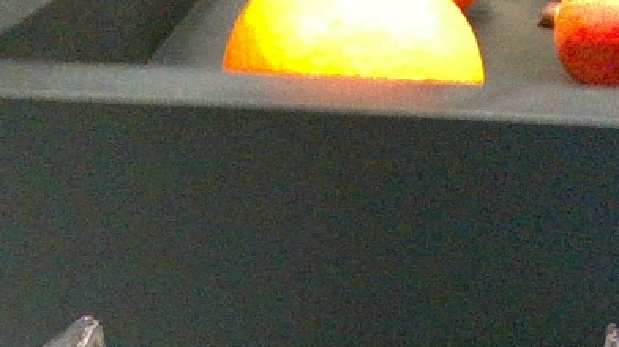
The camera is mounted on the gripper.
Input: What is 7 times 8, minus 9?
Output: It's 47.
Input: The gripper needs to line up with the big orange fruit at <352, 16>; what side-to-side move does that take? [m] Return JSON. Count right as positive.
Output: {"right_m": 0.009}
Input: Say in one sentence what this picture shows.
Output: It is a close, grainy view of a dark grey surface with a rim, behind which glowing orange and red rounded objects can be seen.
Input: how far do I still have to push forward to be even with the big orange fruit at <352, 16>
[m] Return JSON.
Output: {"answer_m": 0.126}
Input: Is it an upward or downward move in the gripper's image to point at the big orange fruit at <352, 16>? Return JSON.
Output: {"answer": "up"}
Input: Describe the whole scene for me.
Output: A bright orange-yellow rounded object sits behind the rim of a dark grey container or ledge, with a reddish round object off to the right. The dark front face fills most of the view. The tips of what look like gripper fingers show at the bottom corners.
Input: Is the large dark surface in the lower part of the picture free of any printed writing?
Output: Yes, no writing can be seen on it.
